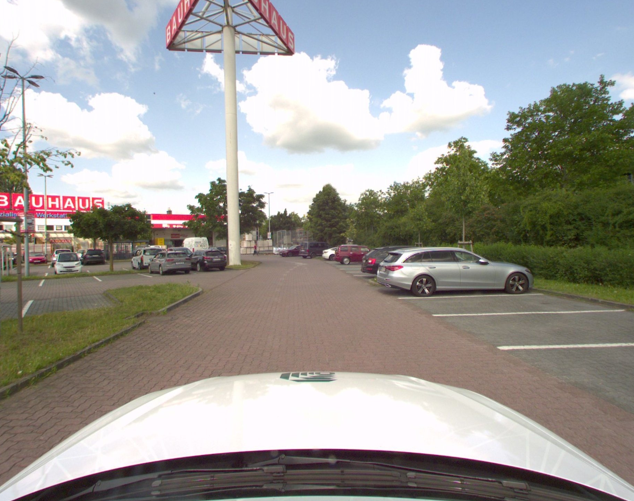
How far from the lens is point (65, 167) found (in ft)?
18.0

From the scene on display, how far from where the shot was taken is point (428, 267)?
398 inches

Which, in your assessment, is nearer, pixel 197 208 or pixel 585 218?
pixel 585 218

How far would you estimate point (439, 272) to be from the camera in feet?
32.0

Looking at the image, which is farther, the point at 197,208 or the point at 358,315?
the point at 197,208

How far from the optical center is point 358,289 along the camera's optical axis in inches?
465

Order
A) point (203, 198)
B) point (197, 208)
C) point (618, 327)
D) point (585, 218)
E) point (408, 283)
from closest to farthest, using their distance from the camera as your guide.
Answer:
point (618, 327) → point (408, 283) → point (585, 218) → point (203, 198) → point (197, 208)

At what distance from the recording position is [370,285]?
1297 centimetres

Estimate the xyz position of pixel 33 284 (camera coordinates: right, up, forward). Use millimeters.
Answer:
(-14916, -1786, 16978)

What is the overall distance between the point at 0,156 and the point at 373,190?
69066 mm

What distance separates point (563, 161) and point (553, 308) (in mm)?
22807

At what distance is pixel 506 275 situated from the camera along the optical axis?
406 inches

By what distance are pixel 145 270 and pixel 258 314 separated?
2007cm

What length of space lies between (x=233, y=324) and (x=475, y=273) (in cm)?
734

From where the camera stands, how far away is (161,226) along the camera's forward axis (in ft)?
221

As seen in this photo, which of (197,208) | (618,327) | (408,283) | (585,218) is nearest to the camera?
(618,327)

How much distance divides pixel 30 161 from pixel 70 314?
12.4 feet

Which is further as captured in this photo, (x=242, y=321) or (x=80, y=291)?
(x=80, y=291)

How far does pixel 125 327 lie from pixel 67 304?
18.3 feet

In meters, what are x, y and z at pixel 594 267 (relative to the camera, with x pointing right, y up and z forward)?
(8.49, -0.51, 10.75)

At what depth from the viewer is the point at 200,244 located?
126 feet

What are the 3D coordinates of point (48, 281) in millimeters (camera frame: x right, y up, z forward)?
(-15597, -1777, 18810)

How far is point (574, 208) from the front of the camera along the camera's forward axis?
16.2 m
